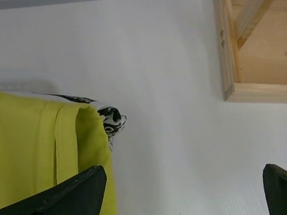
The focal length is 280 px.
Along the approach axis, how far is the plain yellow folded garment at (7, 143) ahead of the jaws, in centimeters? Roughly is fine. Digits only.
6
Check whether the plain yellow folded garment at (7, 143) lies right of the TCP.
no
